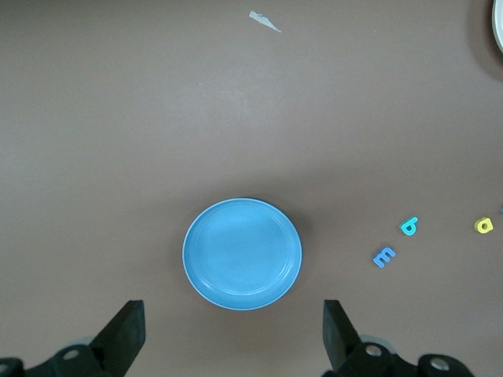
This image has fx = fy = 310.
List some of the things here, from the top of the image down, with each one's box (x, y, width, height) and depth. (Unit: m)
- white paper scrap: [249, 11, 32, 21], 0.462 m
- blue plate: [183, 198, 119, 112], 0.524 m
- cyan letter: [400, 217, 18, 19], 0.525 m
- yellow letter: [475, 218, 19, 16], 0.526 m
- blue letter m: [373, 247, 23, 22], 0.530 m

